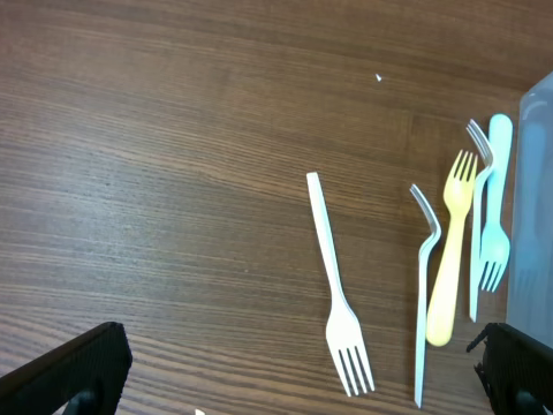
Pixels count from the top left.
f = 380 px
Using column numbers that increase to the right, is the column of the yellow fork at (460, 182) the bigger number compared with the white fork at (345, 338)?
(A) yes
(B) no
(A)
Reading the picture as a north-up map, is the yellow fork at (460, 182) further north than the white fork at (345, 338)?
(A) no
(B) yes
(B)
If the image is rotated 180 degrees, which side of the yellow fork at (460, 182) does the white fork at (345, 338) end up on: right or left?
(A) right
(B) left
(A)
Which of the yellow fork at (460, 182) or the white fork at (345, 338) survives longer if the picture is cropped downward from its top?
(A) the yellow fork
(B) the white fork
(B)
